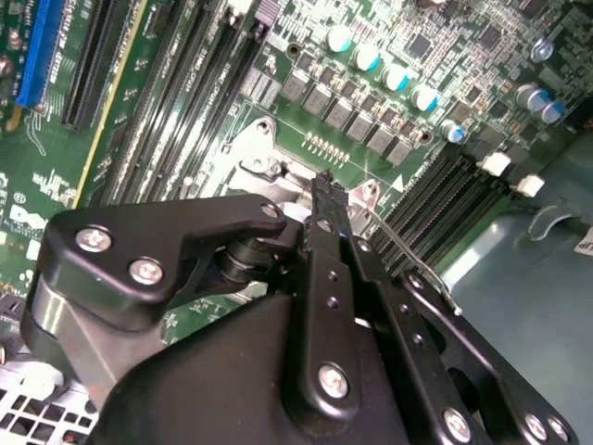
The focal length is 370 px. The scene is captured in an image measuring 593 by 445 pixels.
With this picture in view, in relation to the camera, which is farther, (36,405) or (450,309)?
(36,405)

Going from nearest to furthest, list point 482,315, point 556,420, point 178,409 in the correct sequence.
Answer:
point 178,409 → point 556,420 → point 482,315

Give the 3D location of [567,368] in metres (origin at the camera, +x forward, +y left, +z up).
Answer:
(0.126, -0.095, -0.052)

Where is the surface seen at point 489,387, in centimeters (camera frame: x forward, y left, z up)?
(9.1, -4.9, -4.2)

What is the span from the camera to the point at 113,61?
140 mm

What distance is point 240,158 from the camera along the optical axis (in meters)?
0.158

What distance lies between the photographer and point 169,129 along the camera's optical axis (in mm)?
152

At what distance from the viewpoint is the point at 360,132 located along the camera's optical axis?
0.488 feet

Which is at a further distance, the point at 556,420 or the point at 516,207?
the point at 516,207

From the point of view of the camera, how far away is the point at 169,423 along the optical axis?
5.1 centimetres

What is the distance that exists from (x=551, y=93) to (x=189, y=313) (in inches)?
8.07

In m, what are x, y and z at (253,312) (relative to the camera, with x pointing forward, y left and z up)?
(0.079, 0.009, -0.020)

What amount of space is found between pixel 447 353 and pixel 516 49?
0.118 m

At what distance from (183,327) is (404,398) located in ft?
0.552

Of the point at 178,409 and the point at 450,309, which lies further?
the point at 450,309

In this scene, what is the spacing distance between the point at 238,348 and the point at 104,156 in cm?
10.5

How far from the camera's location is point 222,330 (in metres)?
0.071

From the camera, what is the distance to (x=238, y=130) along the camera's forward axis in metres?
0.154

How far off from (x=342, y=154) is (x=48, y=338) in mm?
124

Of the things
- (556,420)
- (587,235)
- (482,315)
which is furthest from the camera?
(482,315)

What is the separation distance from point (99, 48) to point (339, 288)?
4.78 inches

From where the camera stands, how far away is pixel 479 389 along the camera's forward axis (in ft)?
0.307

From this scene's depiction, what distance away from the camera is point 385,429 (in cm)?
6.7
